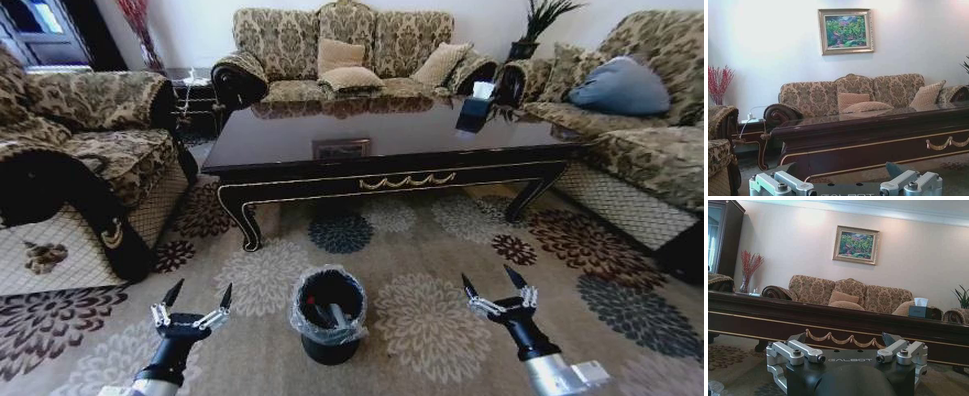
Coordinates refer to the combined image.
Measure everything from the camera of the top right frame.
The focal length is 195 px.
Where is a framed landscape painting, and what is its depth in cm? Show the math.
Pixel: (845, 30)
Opposite edges: (820, 32), (872, 29)
Apparent span = sqrt((872 - 820)**2 + (32 - 29)**2) = 52 px
Physical span ~ 80.2 cm
Depth = focal length * physical span / apparent span = 195 * 80.2 / 52 = 300.8 cm
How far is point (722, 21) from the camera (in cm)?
264.2
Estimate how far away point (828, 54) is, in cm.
288.2
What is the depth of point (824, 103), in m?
2.553
